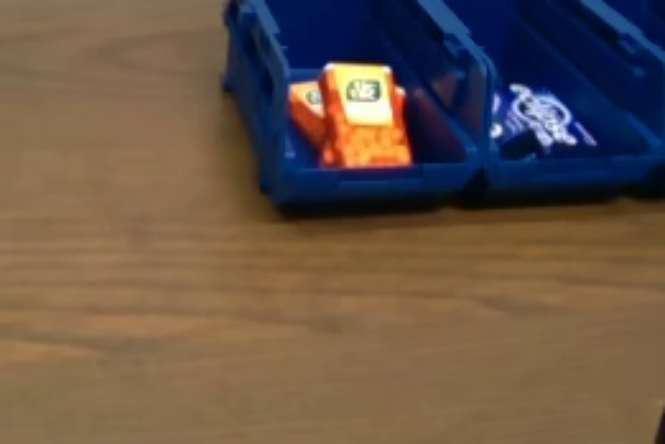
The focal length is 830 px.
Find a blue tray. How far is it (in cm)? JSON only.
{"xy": [607, 29], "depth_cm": 44.1}
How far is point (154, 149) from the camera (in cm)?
44.6
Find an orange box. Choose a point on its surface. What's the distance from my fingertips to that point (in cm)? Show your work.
Where the fingertips would meet: at (244, 425), depth ≈ 9.6 cm
Orange box: at (365, 100), depth ≈ 41.3 cm
Forward = object depth - fingertip depth = 41.3 - 9.6 = 31.7 cm
Right of the fingertips ≈ 6.1 cm
Down from the fingertips ≈ -4.5 cm
Straight-line distance = √(forward² + right² + down²) = √(31.7² + 6.1² + (-4.5)²) = 32.6 cm
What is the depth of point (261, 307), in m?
0.351
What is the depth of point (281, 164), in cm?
37.2
